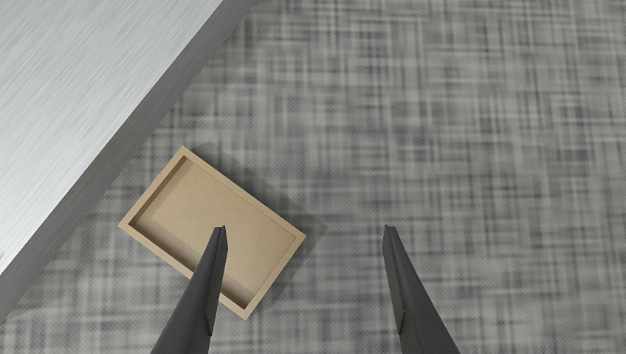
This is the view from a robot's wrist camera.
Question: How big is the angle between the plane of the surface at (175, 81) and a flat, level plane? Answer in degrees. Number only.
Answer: 90

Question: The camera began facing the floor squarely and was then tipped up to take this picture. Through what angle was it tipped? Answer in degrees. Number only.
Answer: 11

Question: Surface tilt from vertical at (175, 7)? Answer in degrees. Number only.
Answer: 90

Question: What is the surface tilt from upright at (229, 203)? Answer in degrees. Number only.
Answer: 90

